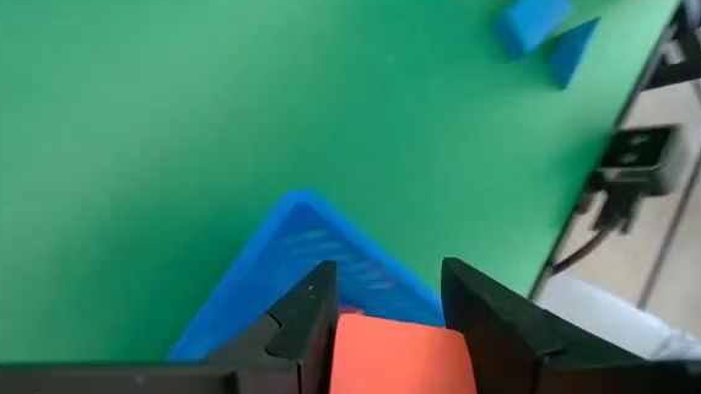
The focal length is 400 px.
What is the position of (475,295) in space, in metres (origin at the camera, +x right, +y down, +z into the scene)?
(0.025, 0.019, 0.078)

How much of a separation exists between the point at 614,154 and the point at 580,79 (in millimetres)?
60

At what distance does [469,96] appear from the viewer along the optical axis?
24.1 centimetres

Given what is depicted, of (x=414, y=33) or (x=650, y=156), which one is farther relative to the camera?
(x=650, y=156)

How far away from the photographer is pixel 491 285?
84 millimetres

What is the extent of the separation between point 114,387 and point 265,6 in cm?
18.2

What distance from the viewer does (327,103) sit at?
19.7 centimetres

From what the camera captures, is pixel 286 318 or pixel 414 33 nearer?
pixel 286 318

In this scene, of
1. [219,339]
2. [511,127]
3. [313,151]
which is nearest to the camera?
[219,339]

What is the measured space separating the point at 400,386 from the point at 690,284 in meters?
2.695

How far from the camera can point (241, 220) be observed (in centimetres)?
17.6

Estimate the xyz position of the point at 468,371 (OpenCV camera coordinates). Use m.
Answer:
(0.024, 0.035, 0.079)

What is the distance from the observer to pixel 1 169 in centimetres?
13.7

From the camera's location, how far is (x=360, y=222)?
0.671 ft

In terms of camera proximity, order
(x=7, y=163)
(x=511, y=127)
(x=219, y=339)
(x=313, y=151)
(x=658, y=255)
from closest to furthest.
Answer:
1. (x=7, y=163)
2. (x=219, y=339)
3. (x=313, y=151)
4. (x=511, y=127)
5. (x=658, y=255)

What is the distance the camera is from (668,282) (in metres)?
1.944

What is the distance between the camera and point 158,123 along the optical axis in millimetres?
161

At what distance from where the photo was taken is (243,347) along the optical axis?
6.1 cm

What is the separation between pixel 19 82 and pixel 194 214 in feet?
0.246

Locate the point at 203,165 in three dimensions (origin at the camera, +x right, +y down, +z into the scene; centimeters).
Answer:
(-6.3, -1.3, 16.9)

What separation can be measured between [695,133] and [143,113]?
2772mm

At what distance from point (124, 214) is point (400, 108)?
14.3 cm

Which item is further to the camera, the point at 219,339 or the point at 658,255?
the point at 658,255
